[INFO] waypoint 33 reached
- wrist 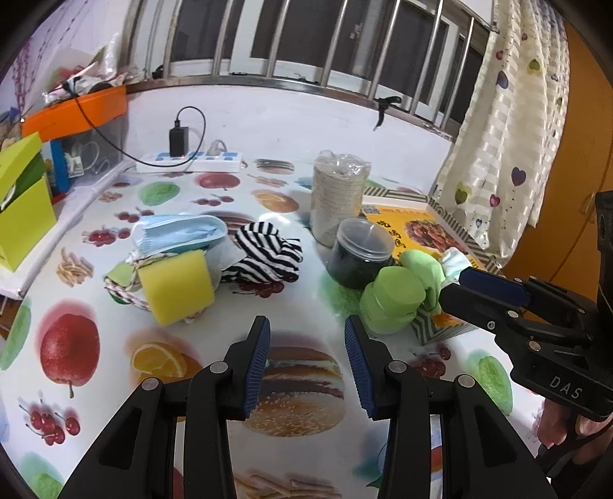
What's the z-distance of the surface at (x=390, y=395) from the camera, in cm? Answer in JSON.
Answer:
{"result_cm": 6.7}
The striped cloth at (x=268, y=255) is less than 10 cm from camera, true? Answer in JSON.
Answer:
{"result": false}
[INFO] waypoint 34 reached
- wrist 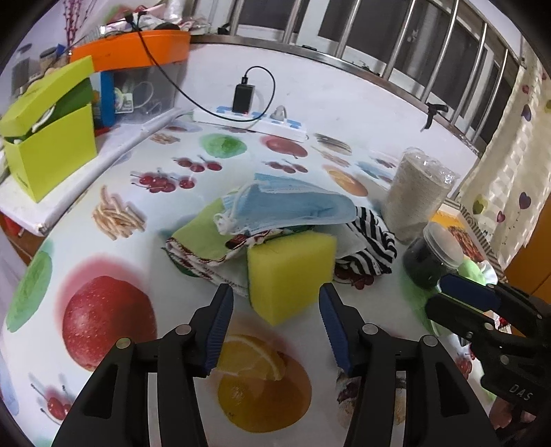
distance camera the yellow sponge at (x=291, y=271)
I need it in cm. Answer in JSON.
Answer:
{"result_cm": 12.1}
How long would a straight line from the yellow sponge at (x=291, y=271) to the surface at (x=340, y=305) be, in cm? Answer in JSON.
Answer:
{"result_cm": 3.7}
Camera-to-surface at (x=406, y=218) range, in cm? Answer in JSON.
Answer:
{"result_cm": 25.0}
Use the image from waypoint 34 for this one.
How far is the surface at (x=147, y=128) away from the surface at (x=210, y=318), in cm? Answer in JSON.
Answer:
{"result_cm": 44.2}
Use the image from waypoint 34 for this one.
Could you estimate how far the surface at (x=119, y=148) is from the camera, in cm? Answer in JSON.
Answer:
{"result_cm": 28.0}
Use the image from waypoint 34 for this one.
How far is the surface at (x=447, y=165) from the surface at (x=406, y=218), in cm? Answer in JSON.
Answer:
{"result_cm": 54.1}
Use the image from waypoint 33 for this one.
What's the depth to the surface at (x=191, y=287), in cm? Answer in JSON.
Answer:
{"result_cm": 17.8}
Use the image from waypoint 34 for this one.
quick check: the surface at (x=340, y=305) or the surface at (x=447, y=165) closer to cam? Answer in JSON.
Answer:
{"result": "surface at (x=340, y=305)"}
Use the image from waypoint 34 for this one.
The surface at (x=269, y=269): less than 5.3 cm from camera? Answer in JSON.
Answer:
{"result": false}
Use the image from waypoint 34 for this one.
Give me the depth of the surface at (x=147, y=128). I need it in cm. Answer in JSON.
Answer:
{"result_cm": 34.9}
